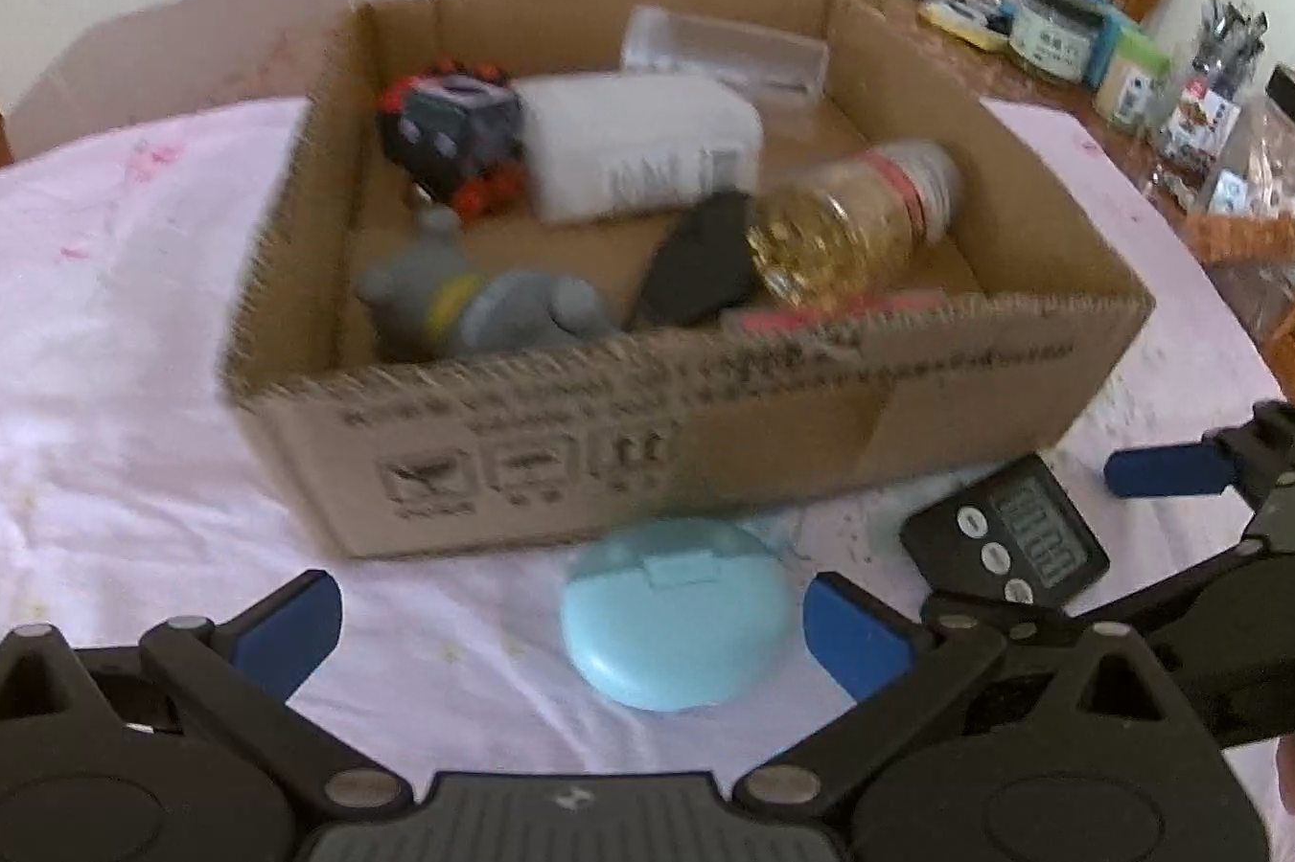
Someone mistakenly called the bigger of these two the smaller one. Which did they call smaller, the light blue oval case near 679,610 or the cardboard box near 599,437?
the cardboard box
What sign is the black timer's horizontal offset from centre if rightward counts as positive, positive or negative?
positive
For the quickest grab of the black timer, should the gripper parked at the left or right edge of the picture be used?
right
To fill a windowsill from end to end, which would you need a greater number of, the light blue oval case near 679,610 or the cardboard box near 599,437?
the light blue oval case
